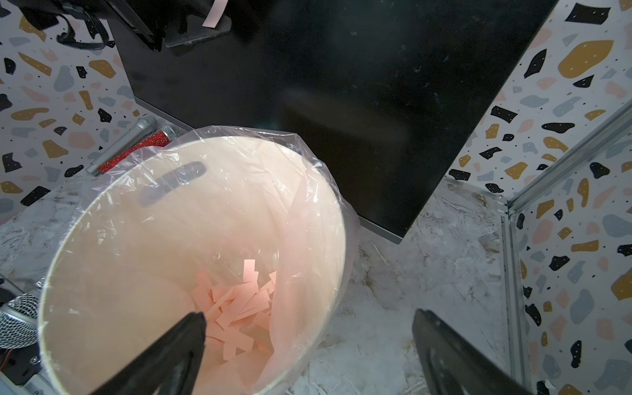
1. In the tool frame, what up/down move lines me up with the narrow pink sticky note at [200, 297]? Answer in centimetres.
Move the gripper 19.1 centimetres down.
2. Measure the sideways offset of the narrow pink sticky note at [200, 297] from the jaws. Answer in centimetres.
Just about 17.1 centimetres left.
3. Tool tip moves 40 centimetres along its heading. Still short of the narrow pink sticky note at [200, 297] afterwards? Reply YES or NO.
NO
